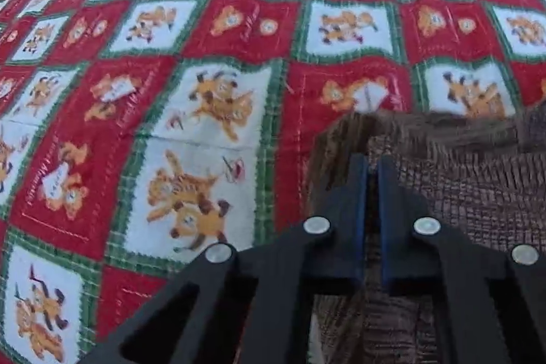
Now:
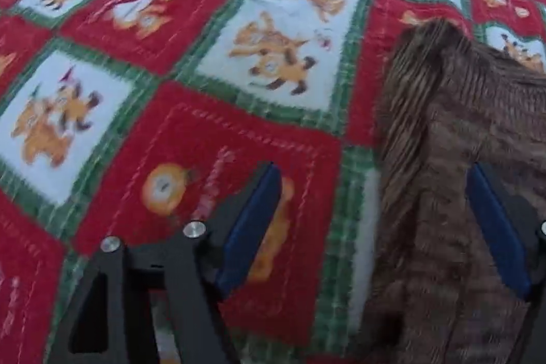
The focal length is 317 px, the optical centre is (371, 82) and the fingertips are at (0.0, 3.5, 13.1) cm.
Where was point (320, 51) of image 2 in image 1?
[232, 187]
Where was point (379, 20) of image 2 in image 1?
[294, 112]
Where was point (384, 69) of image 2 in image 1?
[305, 184]
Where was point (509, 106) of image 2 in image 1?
[460, 205]
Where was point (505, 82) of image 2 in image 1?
[451, 166]
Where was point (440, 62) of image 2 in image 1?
[367, 158]
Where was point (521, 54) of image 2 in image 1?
[472, 90]
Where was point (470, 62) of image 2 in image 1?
[403, 154]
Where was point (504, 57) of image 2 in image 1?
[448, 117]
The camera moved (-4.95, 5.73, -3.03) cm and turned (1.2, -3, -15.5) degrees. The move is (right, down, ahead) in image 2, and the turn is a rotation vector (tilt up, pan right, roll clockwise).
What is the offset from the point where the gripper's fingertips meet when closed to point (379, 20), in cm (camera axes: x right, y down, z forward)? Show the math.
Match in image 1: (294, 112)
Lens distortion: small
Corrected for the turn = (294, 112) rotated by (-1.2, 3, 15.5) degrees = (305, 99)
Shift in y = 99 − 20 = 79 px
Pixels from centre = 99 − 82 = 17 px
Depth = (focal length × move down − pixels from centre × move ahead) ÷ shift = (317 × 5.73 − 17 × (-3.03)) ÷ 79 = (1816.41 − (-51.51)) ÷ 79 = 1867.92 ÷ 79 = 23.6 cm
Right of the camera = (x − centre x) × depth ÷ focal length = (379 − 371) × 23.6 ÷ 317 = 0.6 cm
Down from the camera = (y − centre y) × depth ÷ focal length = (20 − 82) × 23.6 ÷ 317 = -4.6 cm
Offset = (right, down, depth) − fingertips = (0.6, -4.6, 23.6) − (0.0, 3.5, 13.1) = (0.6, -8.1, 10.5) cm
Between the fingers? no
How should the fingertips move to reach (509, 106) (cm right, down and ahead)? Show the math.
Match in image 1: (460, 205)
Lens distortion: noticeable, but triangulation still works here
Corrected for the turn = (460, 205) rotated by (-1.2, 3, 15.5) degrees = (441, 236)
Shift in y = 236 − 106 = 130 px
Pixels from centre = 236 − 82 = 154 px
Depth = (focal length × move down − pixels from centre × move ahead) ÷ shift = (317 × 5.73 − 154 × (-3.03)) ÷ 130 = (1816.41 − (-466.62)) ÷ 130 = 2283.03 ÷ 130 = 17.6 cm
Right of the camera ≈ 8.2 cm
Down from the camera ≈ 1.4 cm
Offset = (right, down, depth) − fingertips = (8.2, 1.4, 17.6) − (0.0, 3.5, 13.1) = (8.2, -2.1, 4.5) cm
Between the fingers? no
